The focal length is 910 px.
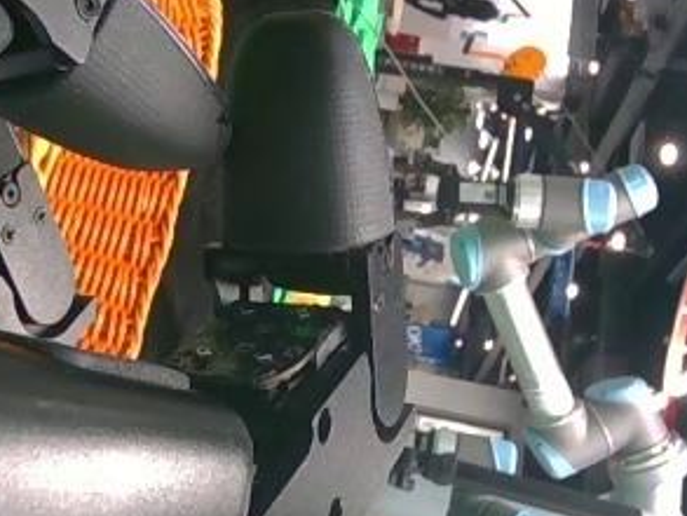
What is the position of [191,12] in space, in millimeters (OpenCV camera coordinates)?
(-91, -146, 531)

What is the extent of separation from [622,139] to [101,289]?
5750 mm

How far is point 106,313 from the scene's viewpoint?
47.8cm

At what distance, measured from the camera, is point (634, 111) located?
573.6 centimetres

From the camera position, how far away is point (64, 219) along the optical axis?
48.3cm

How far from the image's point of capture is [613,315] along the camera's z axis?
6051mm

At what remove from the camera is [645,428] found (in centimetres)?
172.6

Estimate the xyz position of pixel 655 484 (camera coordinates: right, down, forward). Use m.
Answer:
(0.564, 0.409, 1.716)

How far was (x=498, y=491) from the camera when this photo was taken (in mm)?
906

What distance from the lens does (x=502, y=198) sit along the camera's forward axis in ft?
4.113

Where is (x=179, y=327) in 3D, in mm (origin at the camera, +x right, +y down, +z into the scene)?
(-173, 72, 953)

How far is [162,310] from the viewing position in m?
0.956

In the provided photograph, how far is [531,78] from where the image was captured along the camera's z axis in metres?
3.333
